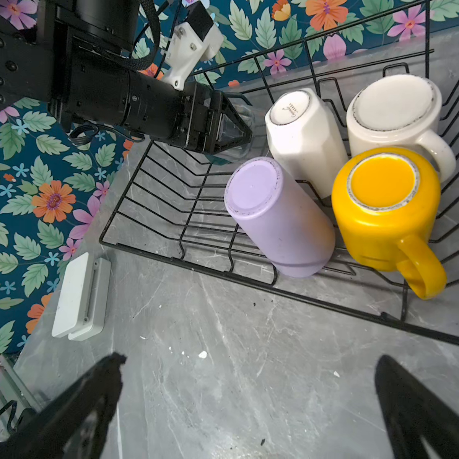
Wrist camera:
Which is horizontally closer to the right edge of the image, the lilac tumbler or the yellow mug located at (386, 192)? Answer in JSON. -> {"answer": "the yellow mug"}
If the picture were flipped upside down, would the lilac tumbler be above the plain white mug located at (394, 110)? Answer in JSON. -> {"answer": "yes"}
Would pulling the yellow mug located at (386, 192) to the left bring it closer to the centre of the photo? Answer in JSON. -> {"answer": "yes"}
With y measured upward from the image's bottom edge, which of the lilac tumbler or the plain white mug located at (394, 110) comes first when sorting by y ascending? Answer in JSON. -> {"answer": "the lilac tumbler"}
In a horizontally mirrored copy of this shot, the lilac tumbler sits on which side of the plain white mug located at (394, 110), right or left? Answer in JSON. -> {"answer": "right"}
